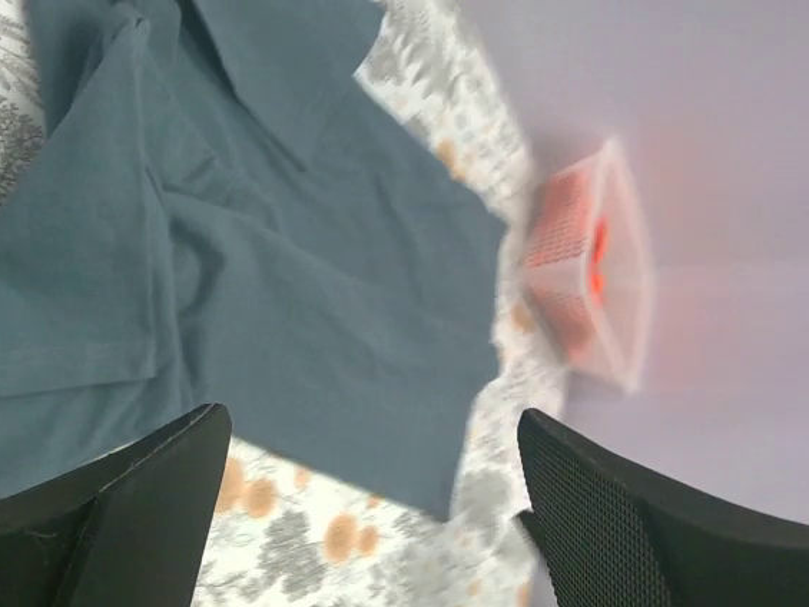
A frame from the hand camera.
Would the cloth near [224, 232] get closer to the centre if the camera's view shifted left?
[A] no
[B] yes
B
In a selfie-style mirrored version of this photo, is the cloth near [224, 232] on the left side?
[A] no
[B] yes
A
